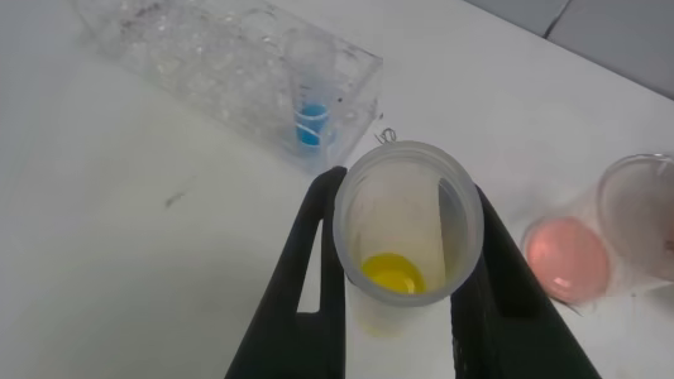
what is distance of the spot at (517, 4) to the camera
about 40.4 cm

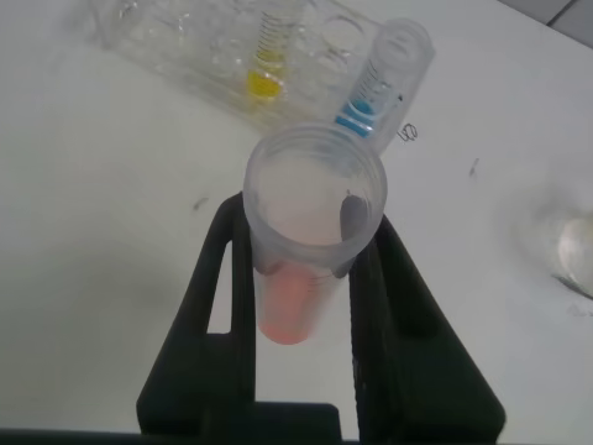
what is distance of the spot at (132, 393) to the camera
about 25.1 cm

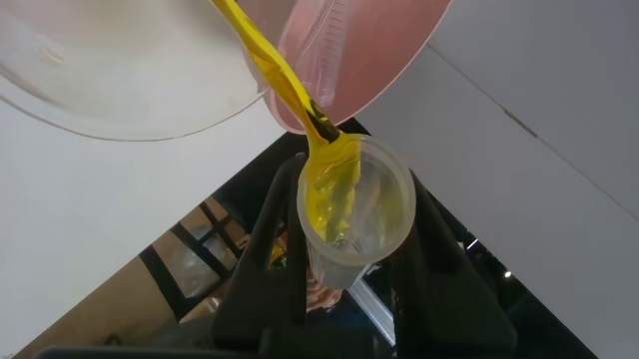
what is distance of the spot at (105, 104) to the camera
about 18.7 cm

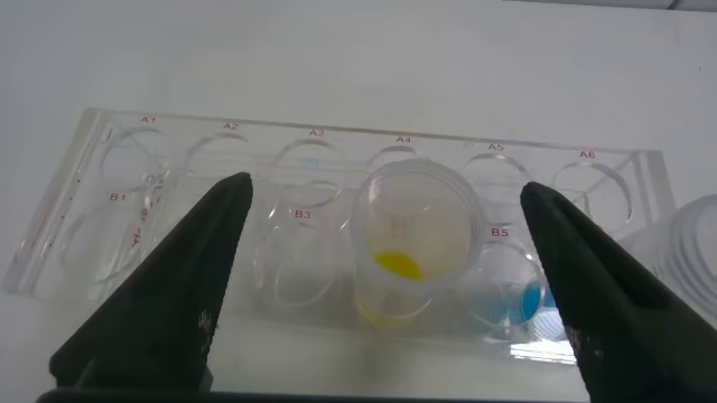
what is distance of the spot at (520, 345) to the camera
about 18.3 cm

